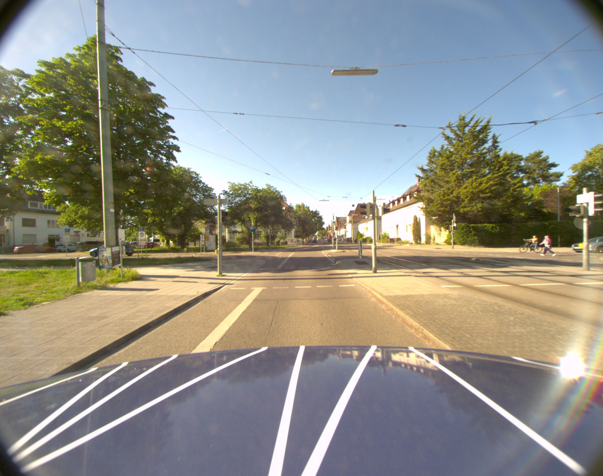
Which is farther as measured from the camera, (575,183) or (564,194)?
(564,194)

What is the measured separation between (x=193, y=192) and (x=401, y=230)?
38771mm

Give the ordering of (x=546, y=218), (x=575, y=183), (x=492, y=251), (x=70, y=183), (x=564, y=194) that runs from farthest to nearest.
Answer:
(x=564, y=194) > (x=575, y=183) > (x=546, y=218) > (x=492, y=251) > (x=70, y=183)

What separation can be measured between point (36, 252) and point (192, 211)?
2814 centimetres

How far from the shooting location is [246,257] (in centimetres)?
1909

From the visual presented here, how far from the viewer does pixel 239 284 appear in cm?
816

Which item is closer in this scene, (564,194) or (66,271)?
(66,271)

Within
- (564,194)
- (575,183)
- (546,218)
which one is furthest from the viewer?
(564,194)

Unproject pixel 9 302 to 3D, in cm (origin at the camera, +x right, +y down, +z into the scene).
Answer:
(-785, 166, 566)

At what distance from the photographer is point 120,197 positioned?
12917 millimetres

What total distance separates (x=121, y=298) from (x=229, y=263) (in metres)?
8.79

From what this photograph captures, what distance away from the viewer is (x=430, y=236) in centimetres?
3264

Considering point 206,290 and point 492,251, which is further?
point 492,251

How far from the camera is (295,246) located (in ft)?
133

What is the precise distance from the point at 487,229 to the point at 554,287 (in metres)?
23.8

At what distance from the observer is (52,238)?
4007 cm

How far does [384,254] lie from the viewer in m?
18.6

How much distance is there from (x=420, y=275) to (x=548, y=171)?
56.4m

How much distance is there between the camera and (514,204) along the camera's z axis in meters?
25.1

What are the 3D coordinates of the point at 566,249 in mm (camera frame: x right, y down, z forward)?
(27896, 934, 22382)

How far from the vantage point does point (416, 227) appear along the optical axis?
3489 cm

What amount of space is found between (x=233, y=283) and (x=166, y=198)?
10098mm

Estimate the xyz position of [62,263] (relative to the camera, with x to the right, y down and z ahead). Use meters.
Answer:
(-16.41, 1.60, 14.46)
